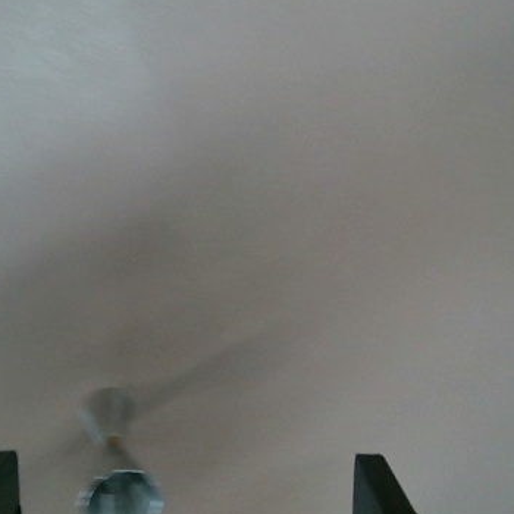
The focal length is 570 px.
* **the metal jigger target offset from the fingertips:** Left 56 mm / down 115 mm / forward 184 mm
